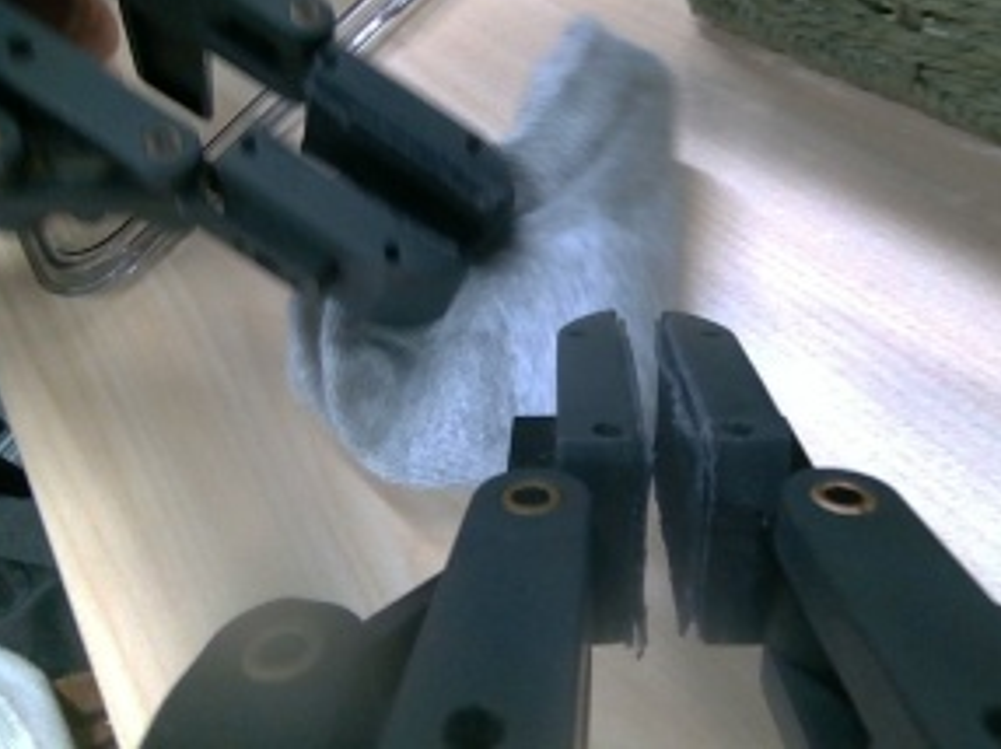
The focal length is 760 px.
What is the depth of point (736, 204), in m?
0.157
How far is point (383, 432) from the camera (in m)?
0.137
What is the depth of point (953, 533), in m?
0.115
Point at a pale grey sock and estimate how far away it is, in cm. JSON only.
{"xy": [418, 390], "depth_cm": 13.1}
